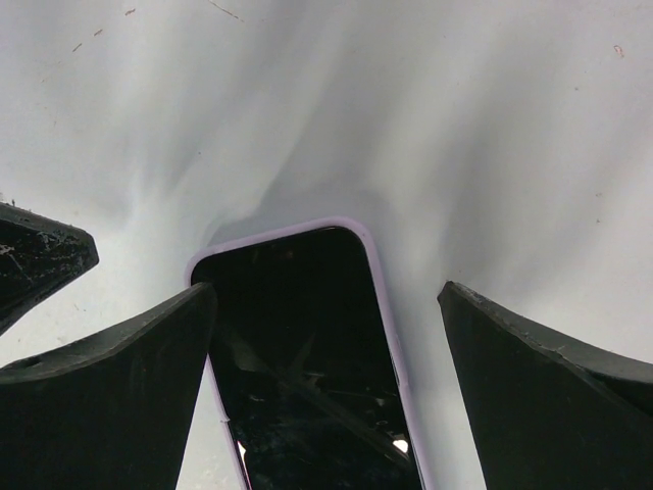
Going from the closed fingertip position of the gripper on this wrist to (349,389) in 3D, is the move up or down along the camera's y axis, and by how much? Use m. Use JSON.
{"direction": "down", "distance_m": 0.039}

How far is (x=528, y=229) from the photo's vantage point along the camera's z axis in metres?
0.147

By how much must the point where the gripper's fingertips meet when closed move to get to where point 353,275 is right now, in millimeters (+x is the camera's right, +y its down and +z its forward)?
(10, -6, 4)

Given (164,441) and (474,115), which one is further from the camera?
(474,115)

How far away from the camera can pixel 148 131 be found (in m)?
0.164

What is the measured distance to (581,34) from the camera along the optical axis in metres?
0.138

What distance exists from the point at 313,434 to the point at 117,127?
15.2 centimetres

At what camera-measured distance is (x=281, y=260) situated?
0.512 ft

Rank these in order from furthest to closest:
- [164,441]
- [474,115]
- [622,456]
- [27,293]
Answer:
[474,115] → [27,293] → [164,441] → [622,456]

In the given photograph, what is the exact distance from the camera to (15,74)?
170mm

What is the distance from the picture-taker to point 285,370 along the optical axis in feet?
0.527

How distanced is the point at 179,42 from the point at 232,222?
0.246 ft

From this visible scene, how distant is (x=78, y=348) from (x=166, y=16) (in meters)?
0.136

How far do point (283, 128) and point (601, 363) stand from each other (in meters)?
0.128

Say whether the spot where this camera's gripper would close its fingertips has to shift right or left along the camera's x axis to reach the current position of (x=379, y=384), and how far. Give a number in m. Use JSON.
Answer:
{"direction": "right", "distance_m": 0.020}

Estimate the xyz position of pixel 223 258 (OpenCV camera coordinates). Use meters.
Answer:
(-0.043, 0.004, 0.159)

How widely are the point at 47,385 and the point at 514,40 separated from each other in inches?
6.55

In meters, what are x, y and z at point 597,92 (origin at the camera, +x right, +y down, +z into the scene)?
(0.094, -0.055, 0.139)

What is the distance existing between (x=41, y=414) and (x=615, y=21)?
0.192 meters

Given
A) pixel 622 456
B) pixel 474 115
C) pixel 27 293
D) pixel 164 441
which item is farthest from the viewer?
pixel 474 115

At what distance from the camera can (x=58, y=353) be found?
84 millimetres

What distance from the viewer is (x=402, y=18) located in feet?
0.479

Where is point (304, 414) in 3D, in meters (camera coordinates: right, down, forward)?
(-0.011, 0.068, 0.162)

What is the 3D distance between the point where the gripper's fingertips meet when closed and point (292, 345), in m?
0.028

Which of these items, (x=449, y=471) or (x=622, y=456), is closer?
(x=622, y=456)

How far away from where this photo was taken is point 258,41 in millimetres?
155

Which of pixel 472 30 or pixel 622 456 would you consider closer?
pixel 622 456
